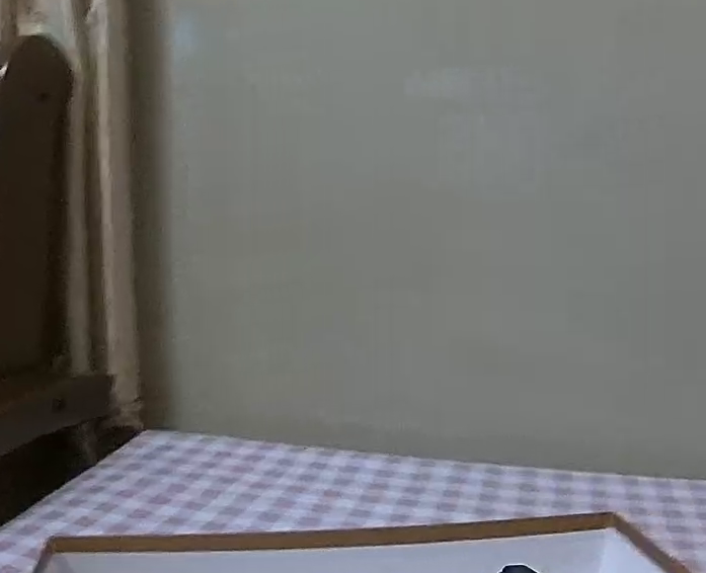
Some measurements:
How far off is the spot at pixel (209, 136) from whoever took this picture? 74.0 cm
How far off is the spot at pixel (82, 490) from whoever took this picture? 55.7 cm
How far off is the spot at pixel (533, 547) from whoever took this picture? 41.2 cm
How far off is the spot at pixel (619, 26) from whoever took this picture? 63.1 cm
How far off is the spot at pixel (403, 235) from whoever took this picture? 69.9 cm
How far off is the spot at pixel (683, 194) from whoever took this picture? 63.0 cm
